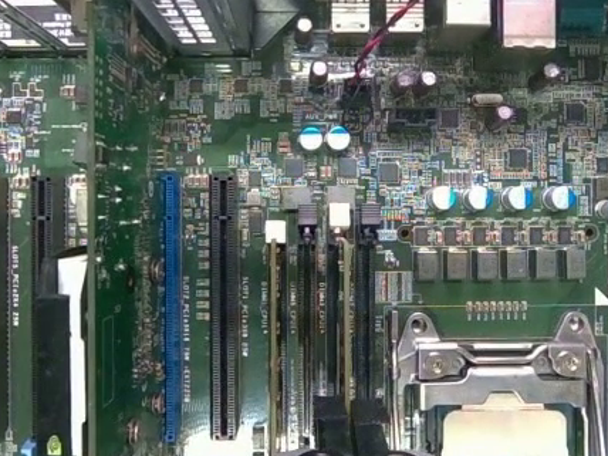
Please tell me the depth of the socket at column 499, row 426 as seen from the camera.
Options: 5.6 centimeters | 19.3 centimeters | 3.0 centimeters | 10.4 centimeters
19.3 centimeters
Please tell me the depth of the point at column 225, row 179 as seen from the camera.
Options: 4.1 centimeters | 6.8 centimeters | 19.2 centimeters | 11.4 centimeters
19.2 centimeters
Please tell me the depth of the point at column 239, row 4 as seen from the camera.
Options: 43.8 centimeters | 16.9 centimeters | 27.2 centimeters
16.9 centimeters
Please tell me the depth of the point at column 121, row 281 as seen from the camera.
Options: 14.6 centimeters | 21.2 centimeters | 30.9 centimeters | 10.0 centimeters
14.6 centimeters
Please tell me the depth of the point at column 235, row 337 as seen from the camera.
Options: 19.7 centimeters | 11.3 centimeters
19.7 centimeters
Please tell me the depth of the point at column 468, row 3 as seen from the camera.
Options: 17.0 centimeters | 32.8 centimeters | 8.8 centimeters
17.0 centimeters
